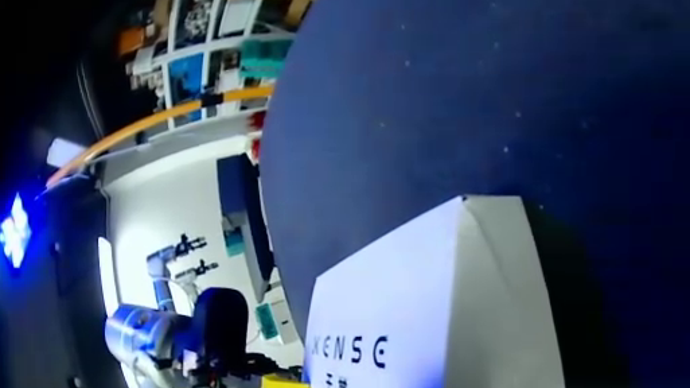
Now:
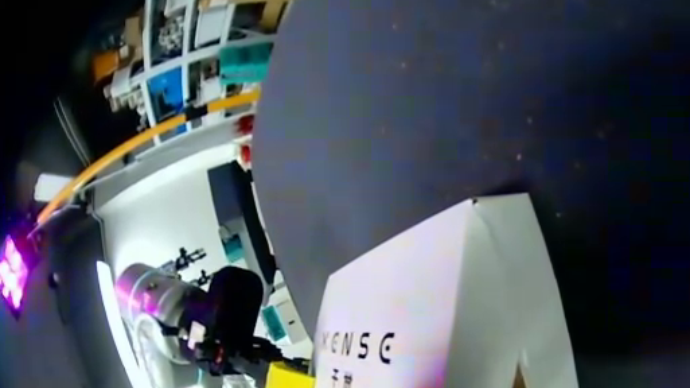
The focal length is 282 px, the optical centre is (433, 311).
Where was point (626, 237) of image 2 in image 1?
[615, 243]
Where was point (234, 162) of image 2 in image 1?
[244, 155]
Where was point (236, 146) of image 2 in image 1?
[247, 139]
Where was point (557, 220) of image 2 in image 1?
[545, 224]
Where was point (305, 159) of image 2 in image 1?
[309, 156]
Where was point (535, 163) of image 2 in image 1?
[526, 165]
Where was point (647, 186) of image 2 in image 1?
[640, 190]
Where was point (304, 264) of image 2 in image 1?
[303, 266]
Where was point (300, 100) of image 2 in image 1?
[310, 97]
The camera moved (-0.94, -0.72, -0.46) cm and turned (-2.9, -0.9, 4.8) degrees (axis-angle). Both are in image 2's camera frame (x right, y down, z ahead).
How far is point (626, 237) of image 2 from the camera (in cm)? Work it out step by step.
Match in image 1: (615, 243)
Lens distortion: too large to triangulate
Depth by eye ≈ 9.9 cm
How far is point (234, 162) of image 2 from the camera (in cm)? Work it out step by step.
Match in image 1: (244, 155)
Lens distortion: too large to triangulate
Depth by eye ≈ 98.7 cm
